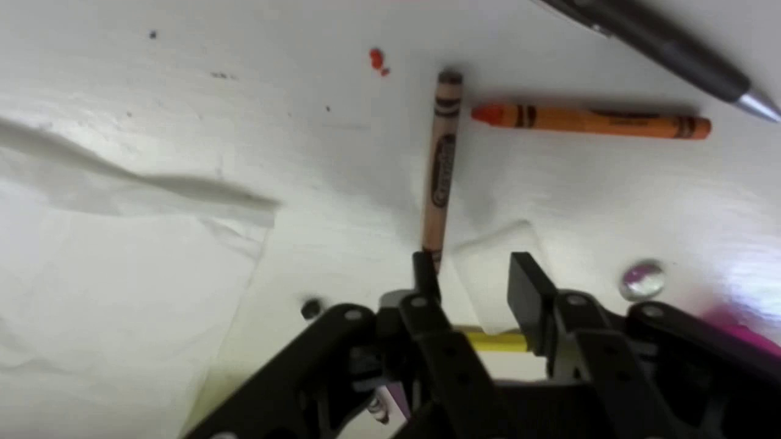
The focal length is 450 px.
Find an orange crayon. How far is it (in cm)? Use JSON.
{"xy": [604, 122], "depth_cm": 15.1}
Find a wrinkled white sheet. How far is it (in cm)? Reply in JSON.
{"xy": [122, 292], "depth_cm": 17.5}
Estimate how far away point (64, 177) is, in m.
0.148
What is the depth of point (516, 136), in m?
0.155
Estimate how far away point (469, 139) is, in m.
0.154
